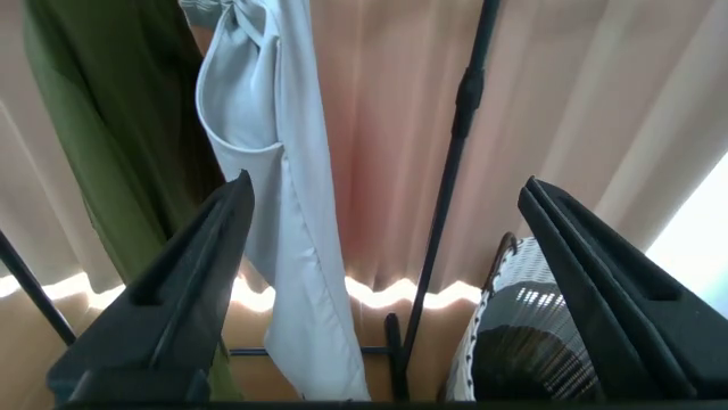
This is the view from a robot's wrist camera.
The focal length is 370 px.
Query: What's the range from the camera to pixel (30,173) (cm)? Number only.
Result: 83.7
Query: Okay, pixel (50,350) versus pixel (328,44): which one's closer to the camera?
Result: pixel (328,44)
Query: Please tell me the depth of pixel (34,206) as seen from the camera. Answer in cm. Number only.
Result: 88.5
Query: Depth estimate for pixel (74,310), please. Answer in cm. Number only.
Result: 98.3
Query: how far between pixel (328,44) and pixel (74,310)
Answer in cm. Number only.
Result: 96.7
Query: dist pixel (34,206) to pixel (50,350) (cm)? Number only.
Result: 35.4
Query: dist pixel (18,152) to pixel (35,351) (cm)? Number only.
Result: 48.4
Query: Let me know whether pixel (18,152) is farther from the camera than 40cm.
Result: Yes.
